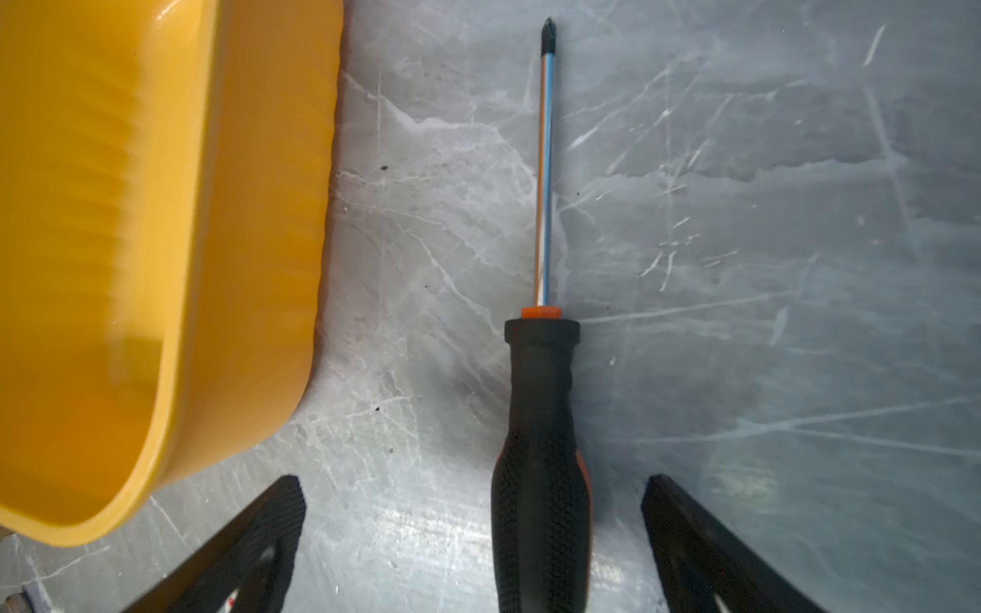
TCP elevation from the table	35 mm
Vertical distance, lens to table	129 mm
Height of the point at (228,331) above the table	50 mm
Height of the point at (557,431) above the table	20 mm
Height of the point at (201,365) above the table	57 mm
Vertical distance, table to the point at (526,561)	27 mm
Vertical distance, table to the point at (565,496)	25 mm
